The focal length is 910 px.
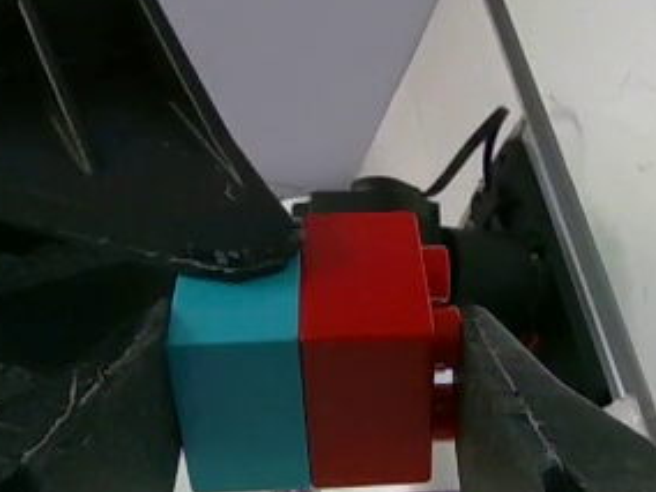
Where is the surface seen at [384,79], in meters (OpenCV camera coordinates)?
(0.051, -0.150, 0.813)

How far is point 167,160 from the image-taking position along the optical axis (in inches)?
6.01

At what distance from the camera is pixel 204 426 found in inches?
5.33

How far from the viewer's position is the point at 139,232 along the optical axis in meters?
0.14

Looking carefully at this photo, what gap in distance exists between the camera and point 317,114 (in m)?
0.84

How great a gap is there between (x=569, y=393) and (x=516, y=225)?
48.2cm

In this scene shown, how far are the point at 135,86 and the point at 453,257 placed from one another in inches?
14.35

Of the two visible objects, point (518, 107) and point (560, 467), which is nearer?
point (560, 467)

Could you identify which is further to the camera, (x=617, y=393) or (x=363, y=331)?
(x=617, y=393)

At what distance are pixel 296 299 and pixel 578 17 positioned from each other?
0.47 m

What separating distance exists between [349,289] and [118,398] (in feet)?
0.13

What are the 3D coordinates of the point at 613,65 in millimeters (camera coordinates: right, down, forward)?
(163, -103, 509)

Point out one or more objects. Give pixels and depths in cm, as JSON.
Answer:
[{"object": "red brick", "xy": [370, 347], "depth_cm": 12.7}]

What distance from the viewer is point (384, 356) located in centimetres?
12.8

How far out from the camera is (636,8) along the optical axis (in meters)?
0.49

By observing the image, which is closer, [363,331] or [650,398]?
[363,331]

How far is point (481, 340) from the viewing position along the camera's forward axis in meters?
0.12

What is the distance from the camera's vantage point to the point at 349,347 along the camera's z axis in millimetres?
127
